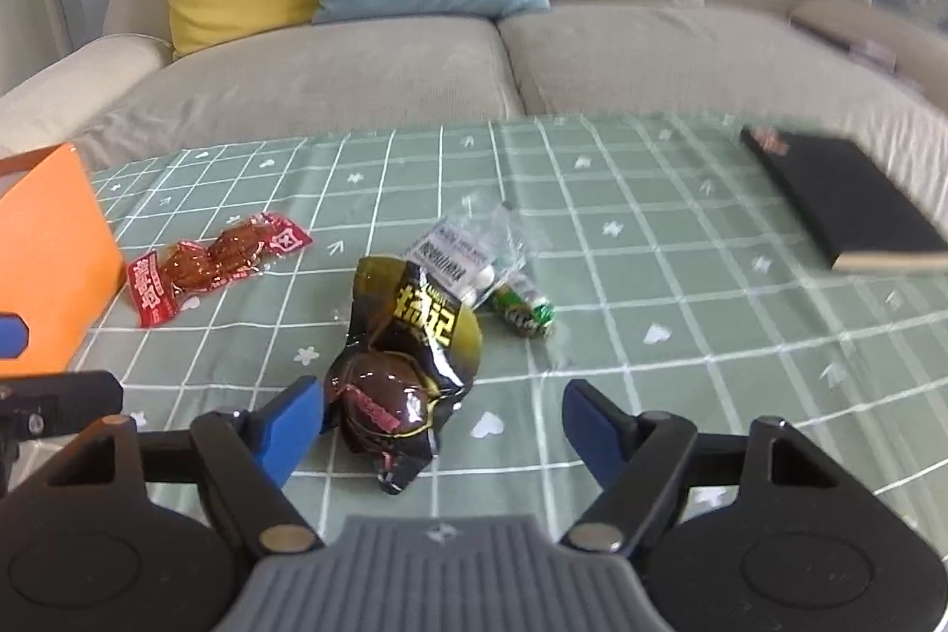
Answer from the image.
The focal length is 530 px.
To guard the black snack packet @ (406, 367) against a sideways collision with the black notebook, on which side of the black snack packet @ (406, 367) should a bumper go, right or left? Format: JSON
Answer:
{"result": "right"}
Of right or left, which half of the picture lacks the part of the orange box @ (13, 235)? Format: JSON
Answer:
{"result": "right"}
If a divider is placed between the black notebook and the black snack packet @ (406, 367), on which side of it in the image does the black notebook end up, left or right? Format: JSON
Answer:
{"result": "right"}
